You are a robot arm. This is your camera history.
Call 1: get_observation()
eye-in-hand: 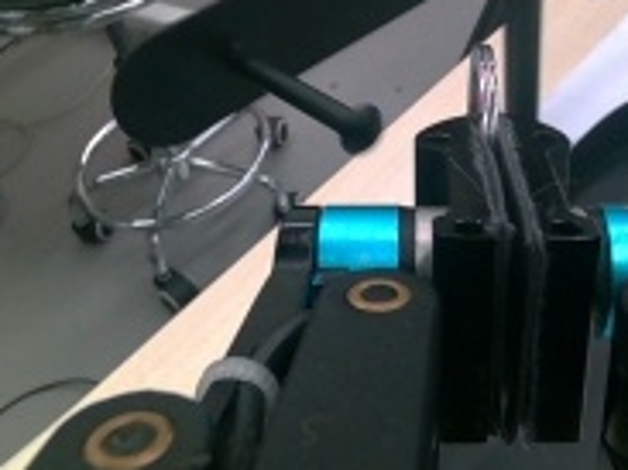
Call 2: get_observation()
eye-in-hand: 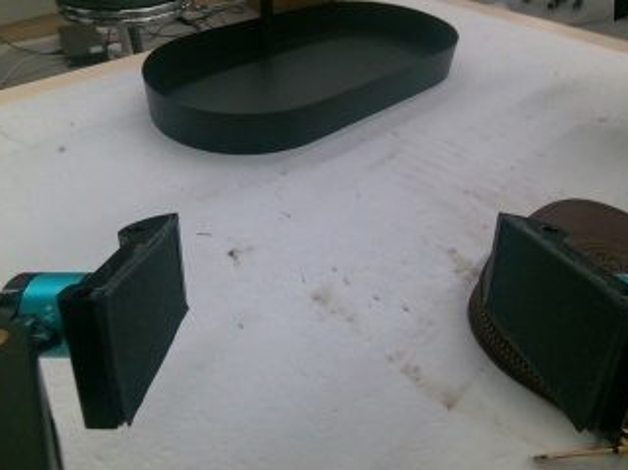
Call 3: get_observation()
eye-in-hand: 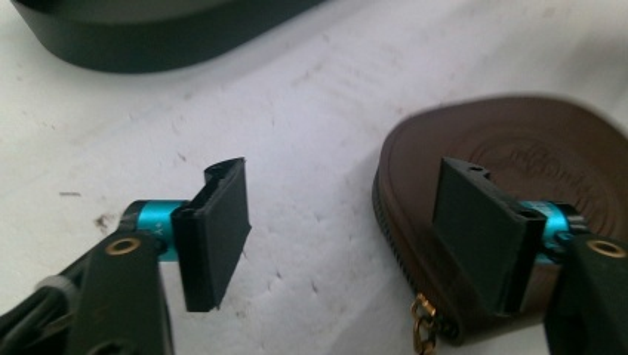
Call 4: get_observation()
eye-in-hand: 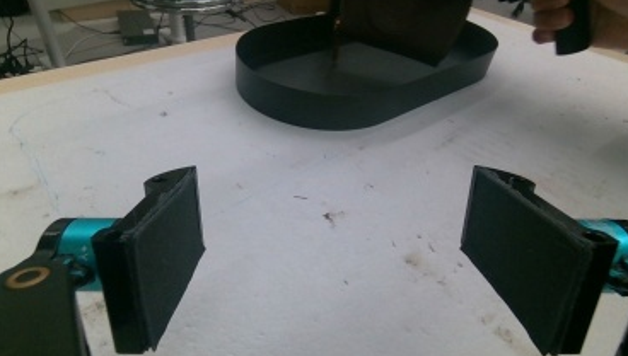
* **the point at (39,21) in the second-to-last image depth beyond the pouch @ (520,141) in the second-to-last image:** 4 centimeters.
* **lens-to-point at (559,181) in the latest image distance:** 26 centimeters.
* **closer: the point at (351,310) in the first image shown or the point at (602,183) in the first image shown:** The point at (351,310) in the first image shown.
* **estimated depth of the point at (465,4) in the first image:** 166 centimeters.
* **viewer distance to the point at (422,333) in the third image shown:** 11 centimeters.
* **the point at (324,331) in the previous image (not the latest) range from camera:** 11 centimeters.
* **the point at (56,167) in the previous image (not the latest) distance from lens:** 14 centimeters.
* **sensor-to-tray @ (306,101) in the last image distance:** 27 centimeters.
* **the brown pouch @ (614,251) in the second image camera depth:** 20 centimeters.
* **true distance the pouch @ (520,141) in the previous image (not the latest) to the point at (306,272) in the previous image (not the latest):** 10 centimeters.
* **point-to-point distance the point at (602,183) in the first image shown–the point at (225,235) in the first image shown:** 99 centimeters.
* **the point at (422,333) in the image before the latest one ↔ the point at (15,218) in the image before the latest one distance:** 16 centimeters.
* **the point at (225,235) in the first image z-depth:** 129 centimeters.
